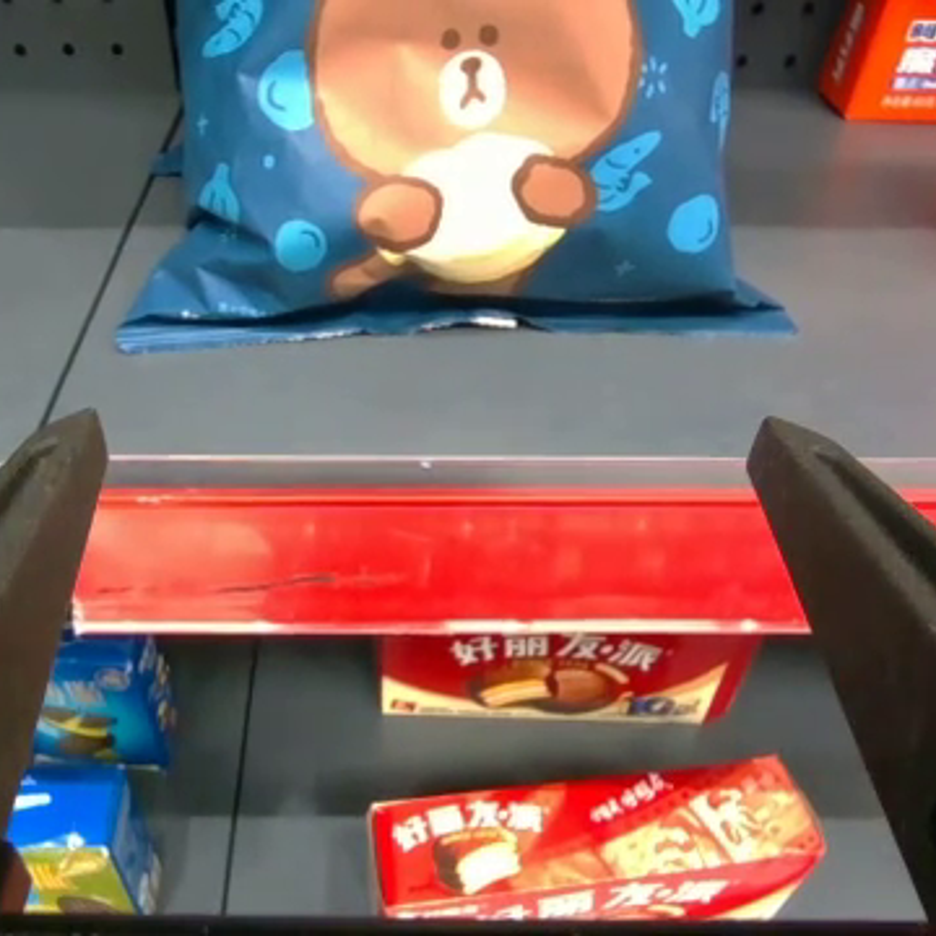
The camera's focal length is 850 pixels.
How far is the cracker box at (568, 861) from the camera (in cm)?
45.6
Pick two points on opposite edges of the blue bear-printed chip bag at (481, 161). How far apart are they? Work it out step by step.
Physical size ~ 15.9 cm
Edge pixels: (186, 174), (721, 152)
Size in pixels = sqrt((721 - 186)**2 + (174 - 152)**2) = 535 px
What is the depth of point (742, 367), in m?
0.258
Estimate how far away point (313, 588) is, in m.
0.229
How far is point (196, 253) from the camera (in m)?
0.259
